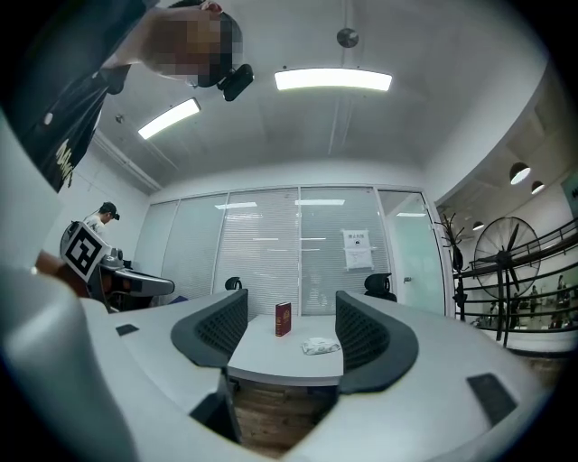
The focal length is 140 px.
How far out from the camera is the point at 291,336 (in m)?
0.784

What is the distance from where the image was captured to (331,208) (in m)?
1.709

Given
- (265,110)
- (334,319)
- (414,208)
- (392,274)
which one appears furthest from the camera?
(265,110)

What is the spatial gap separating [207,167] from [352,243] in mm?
2780

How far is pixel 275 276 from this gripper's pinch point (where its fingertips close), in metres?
1.482

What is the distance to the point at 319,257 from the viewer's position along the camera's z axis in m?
1.512

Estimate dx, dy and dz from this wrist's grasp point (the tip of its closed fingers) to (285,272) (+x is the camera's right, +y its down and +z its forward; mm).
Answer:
(-39, 457, 1392)

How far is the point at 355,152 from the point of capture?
2.013 meters

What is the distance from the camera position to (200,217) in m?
1.896

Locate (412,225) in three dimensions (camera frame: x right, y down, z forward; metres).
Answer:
(1.704, -0.024, 1.537)

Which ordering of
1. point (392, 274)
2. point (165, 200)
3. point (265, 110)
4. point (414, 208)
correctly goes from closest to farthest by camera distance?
point (392, 274), point (414, 208), point (265, 110), point (165, 200)

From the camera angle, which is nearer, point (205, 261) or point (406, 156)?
point (205, 261)

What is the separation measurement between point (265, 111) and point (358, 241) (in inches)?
96.78

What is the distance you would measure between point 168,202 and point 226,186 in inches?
53.63

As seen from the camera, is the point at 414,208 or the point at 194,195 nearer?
the point at 414,208

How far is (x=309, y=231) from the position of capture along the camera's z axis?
1.637 m

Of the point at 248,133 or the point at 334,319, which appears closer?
the point at 334,319

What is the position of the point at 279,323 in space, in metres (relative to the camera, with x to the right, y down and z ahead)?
(-0.070, 0.657, 0.817)

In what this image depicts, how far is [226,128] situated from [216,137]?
1.011 feet

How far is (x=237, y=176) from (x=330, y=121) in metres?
1.875

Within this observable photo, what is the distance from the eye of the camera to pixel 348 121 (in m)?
1.685

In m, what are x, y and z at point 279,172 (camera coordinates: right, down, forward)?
(-0.158, -0.826, 2.003)

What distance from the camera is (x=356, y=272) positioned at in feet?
4.594

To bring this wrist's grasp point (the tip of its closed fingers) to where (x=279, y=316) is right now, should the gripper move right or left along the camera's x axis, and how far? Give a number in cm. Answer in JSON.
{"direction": "left", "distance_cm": 6.4}

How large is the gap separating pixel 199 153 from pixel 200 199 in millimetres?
1368

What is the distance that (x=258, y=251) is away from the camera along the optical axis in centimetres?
161.8

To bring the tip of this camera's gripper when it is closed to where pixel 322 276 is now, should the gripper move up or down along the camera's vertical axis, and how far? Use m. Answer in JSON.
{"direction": "down", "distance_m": 0.494}
